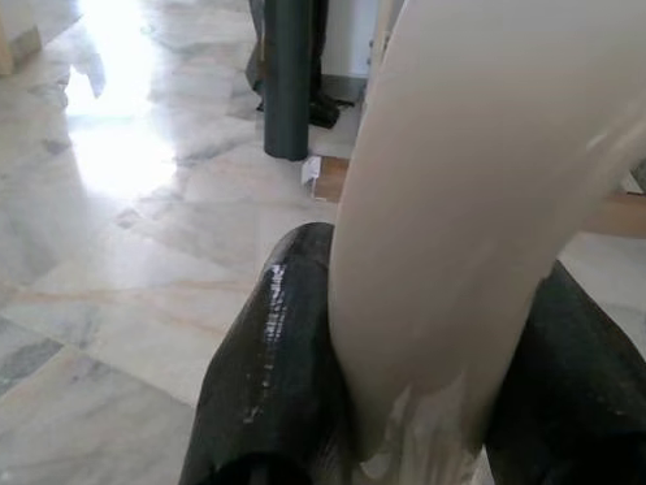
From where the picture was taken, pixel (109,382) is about 0.89 m away.
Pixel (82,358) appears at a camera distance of 0.92 m.
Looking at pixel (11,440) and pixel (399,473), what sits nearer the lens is pixel (399,473).
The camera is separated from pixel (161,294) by 1.04 m.
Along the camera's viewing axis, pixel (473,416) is 0.07 m out.
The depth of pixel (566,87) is 0.07 m.
